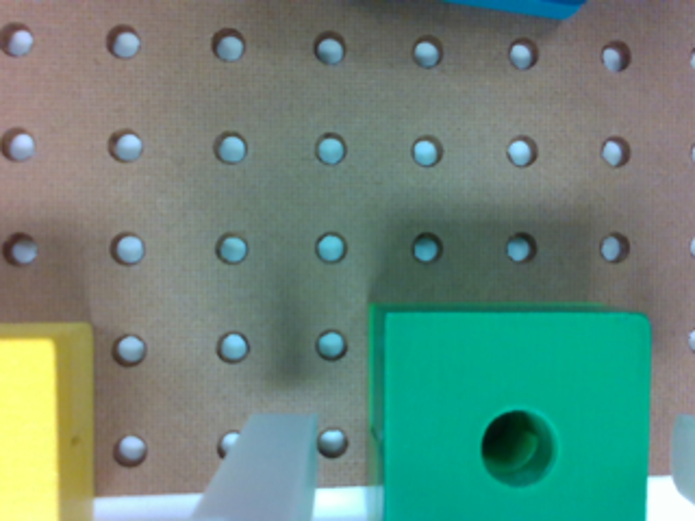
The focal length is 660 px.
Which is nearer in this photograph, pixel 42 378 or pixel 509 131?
pixel 42 378

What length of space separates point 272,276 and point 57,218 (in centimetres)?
5.4

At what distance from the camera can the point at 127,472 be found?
0.552 ft

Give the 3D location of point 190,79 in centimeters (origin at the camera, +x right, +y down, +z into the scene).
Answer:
(-4.0, -4.5, 16.7)

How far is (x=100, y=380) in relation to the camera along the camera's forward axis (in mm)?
167

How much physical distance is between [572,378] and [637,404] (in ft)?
0.05

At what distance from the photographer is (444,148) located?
0.572ft

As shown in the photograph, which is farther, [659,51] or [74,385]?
[659,51]

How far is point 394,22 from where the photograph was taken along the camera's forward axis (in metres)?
0.17

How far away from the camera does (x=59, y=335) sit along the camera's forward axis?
0.14 meters

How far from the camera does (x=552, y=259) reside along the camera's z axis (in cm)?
17.8

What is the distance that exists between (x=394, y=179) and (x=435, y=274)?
0.03 metres

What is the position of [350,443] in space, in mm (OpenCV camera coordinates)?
(0, 48, 174)

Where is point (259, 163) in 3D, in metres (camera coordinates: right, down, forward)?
(-0.023, -0.024, 0.170)

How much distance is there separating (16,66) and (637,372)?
0.532 ft

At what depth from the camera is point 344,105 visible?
171 mm

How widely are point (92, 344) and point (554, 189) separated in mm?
125

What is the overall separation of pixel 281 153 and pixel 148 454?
8.3cm

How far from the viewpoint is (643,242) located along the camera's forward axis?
181 millimetres

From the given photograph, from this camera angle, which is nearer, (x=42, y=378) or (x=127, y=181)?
(x=42, y=378)

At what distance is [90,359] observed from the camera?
164 mm
